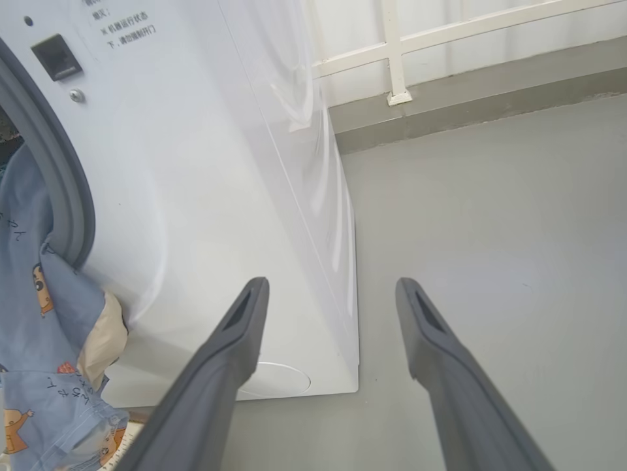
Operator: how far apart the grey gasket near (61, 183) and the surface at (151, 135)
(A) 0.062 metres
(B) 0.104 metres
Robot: B
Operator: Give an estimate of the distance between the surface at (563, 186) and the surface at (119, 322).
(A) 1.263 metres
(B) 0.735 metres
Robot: B
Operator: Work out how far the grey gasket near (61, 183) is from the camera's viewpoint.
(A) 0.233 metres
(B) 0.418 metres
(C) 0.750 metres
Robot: A
